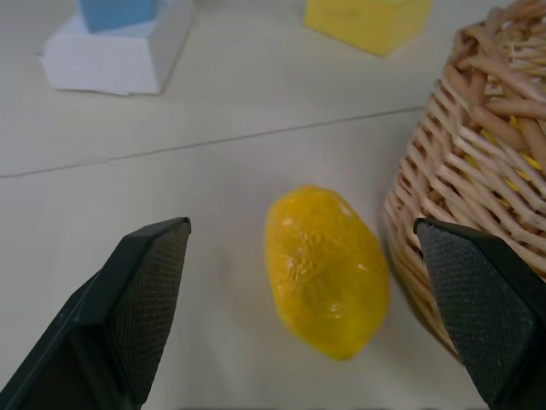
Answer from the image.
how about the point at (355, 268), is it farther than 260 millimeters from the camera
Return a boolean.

false

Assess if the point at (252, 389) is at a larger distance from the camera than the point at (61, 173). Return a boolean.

false

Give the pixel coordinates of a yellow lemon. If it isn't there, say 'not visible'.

(328, 283)

